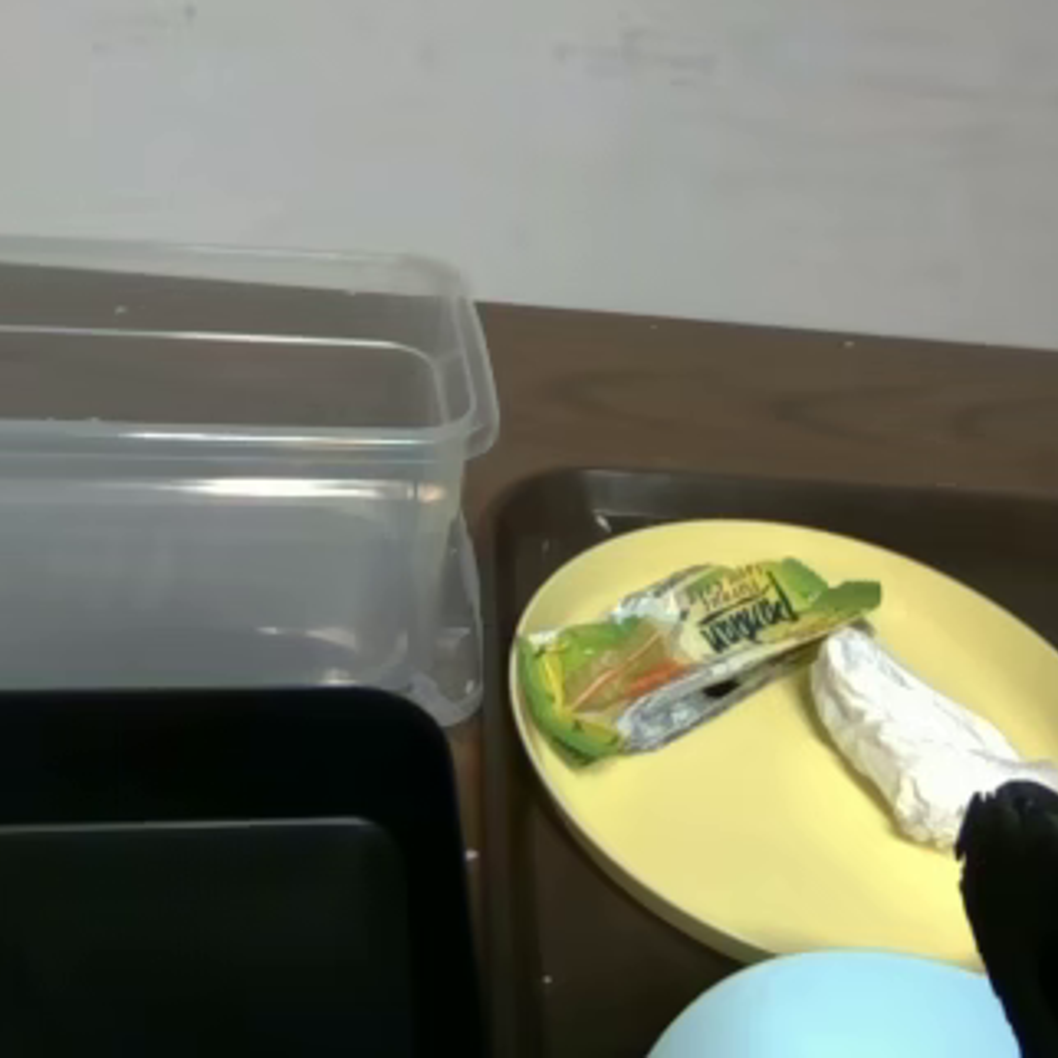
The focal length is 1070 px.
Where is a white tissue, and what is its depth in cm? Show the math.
Pixel: (931, 750)
Endpoints: (885, 797), (952, 703)
Span in the image = √((952 - 885)² + (797 - 703)²) = 115 px
True span ≈ 3.4 cm
Depth = focal length × true span / span in the image = 1070 × 3.4 / 115 = 31.6 cm
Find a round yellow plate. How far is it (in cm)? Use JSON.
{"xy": [734, 826], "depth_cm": 30.0}
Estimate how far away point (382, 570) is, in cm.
31.7
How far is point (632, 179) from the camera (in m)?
0.571
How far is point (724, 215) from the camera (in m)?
0.583
